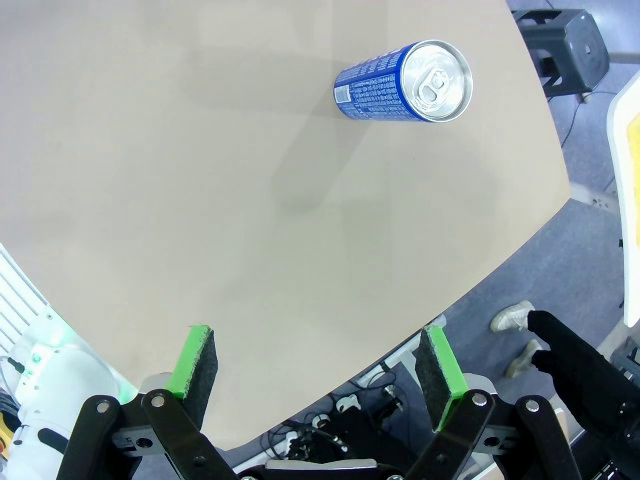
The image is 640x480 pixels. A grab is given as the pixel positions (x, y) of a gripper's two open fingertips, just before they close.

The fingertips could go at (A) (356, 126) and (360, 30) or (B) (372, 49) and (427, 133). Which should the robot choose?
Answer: B

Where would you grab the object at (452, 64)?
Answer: [[402, 32], [423, 136]]

